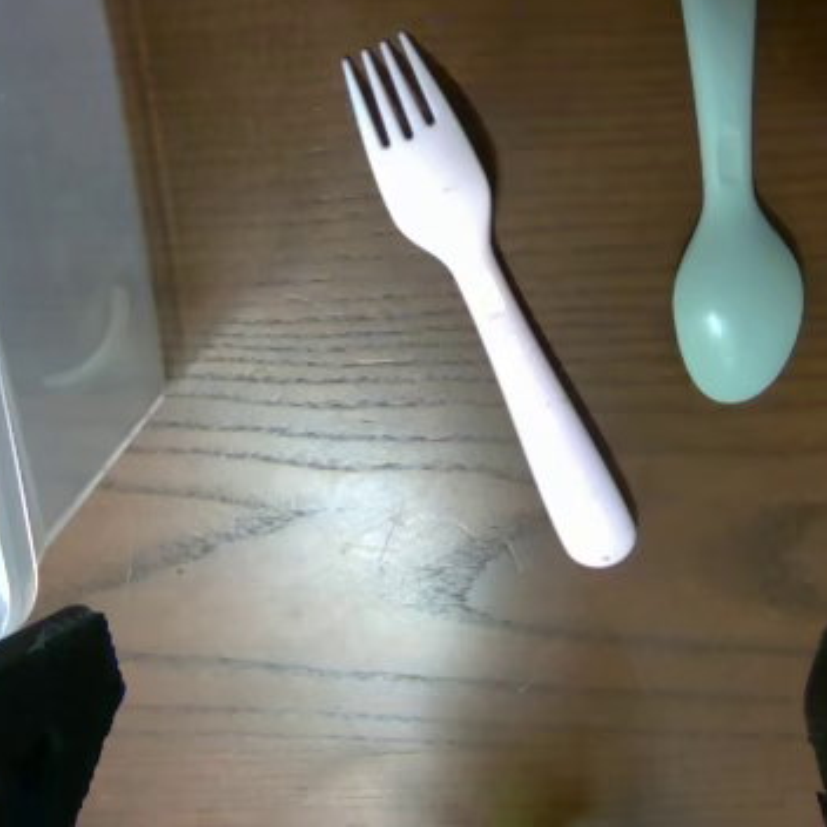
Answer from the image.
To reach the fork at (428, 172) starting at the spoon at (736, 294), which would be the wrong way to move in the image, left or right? right
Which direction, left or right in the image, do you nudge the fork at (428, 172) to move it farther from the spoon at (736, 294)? left
